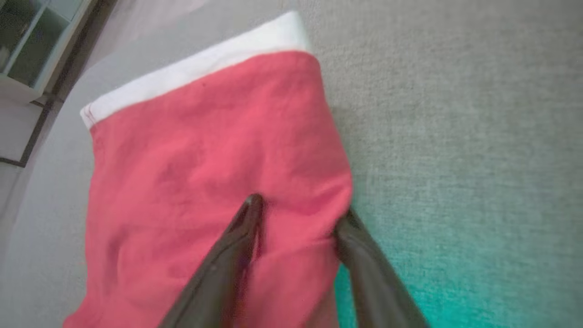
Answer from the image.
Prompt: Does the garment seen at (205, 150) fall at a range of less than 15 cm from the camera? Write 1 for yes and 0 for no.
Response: 1

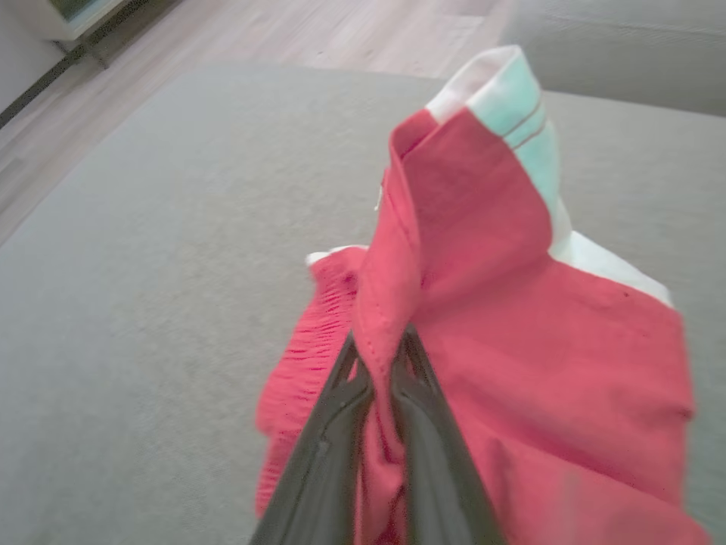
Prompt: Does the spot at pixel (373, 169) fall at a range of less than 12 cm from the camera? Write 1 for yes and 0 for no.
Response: 0

